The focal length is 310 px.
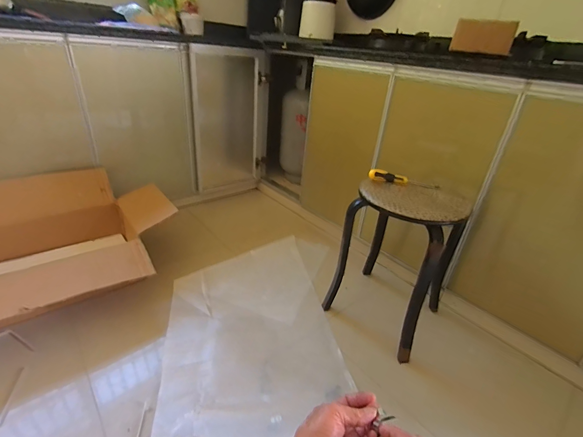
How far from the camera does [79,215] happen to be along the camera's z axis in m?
1.24

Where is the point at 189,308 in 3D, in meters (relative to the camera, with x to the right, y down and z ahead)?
(-0.330, 0.293, 1.009)

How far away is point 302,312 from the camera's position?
103.2 cm

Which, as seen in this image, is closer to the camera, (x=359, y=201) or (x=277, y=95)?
(x=359, y=201)

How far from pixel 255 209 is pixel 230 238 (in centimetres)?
35.5

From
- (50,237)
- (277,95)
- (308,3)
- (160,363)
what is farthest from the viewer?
(277,95)

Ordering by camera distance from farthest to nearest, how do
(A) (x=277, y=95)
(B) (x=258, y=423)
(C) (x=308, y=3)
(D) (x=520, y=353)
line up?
1. (A) (x=277, y=95)
2. (C) (x=308, y=3)
3. (D) (x=520, y=353)
4. (B) (x=258, y=423)

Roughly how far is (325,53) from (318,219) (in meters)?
0.74

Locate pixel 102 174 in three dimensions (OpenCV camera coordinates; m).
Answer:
(-0.770, -0.180, 1.270)

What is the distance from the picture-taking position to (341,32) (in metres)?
1.67

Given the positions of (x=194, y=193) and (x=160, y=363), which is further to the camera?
(x=194, y=193)

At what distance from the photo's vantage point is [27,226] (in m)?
1.13

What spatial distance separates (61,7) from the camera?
1.40 metres

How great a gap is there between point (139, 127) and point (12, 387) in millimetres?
2099

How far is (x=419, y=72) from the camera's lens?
1014 mm

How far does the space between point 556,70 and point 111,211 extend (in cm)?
153.9

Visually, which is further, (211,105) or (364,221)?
(211,105)

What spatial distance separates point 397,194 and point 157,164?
2131mm

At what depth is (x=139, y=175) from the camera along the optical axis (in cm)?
244.6

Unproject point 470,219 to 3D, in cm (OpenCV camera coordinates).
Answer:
(55.2, 0.4, 96.0)

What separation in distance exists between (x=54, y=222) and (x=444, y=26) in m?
1.84

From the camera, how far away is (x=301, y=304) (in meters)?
1.06

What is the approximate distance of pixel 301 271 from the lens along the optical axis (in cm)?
121.7
